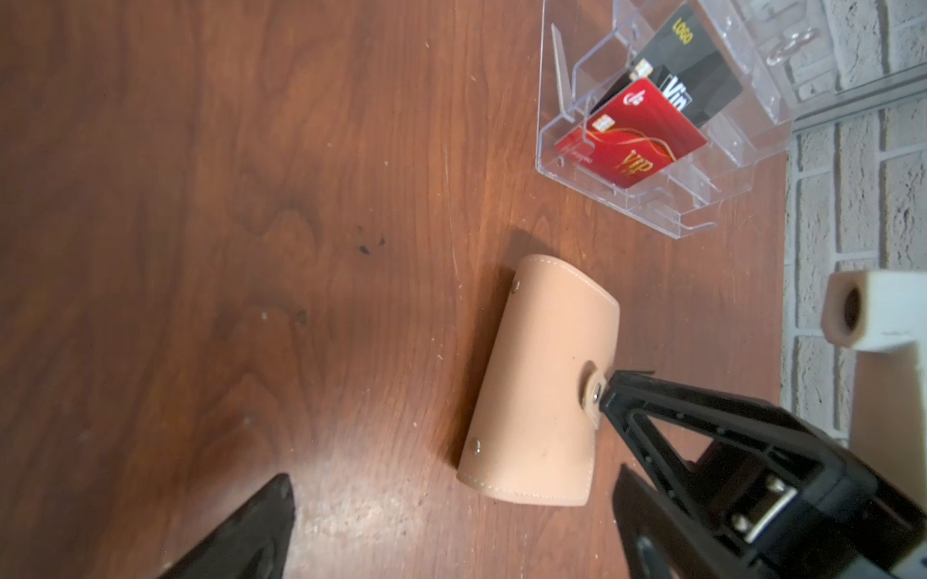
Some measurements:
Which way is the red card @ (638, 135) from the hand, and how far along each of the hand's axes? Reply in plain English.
I'd say 10.7 cm to the right, 8.2 cm up and 14.7 cm forward.

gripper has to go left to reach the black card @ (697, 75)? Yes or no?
No.

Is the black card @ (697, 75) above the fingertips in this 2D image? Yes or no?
Yes.

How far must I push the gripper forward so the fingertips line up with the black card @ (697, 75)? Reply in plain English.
14.3 cm more.

